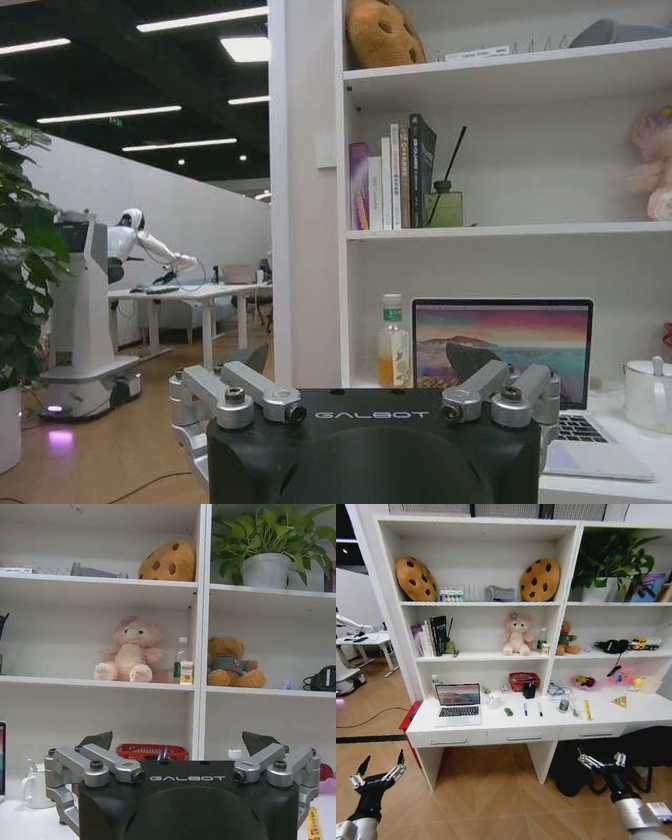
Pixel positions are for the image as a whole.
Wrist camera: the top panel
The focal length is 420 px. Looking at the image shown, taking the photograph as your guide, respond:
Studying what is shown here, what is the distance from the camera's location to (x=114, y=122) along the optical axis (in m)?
6.741

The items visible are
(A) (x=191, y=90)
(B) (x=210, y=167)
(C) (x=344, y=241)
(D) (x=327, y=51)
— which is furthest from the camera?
(B) (x=210, y=167)

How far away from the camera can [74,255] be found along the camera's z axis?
2588 mm

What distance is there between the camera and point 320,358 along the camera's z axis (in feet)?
3.802

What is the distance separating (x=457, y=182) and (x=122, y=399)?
2.749 meters

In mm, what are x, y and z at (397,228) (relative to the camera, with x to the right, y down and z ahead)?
(134, -65, 919)

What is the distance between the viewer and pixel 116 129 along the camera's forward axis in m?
6.765

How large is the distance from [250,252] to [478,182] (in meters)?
6.356

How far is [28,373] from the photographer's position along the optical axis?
2085 mm

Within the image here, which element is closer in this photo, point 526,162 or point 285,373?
point 526,162

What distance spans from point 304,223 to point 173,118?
22.784ft

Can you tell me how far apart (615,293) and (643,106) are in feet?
1.485

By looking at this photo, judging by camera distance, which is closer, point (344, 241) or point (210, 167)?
point (344, 241)

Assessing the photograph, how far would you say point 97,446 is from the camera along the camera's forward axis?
2238 mm

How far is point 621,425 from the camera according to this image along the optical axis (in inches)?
26.66

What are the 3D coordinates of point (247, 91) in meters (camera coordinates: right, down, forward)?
(-1.399, -2.581, 6.410)

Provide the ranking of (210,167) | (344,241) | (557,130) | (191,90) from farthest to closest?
(210,167), (191,90), (557,130), (344,241)

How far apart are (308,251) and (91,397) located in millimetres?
2214

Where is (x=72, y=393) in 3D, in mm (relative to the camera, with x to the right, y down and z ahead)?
(-1629, 834, 2518)

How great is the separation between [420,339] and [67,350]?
2659 mm

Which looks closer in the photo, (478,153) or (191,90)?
(478,153)

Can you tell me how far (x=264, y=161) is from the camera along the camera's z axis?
6.829m

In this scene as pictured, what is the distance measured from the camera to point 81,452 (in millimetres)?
2187
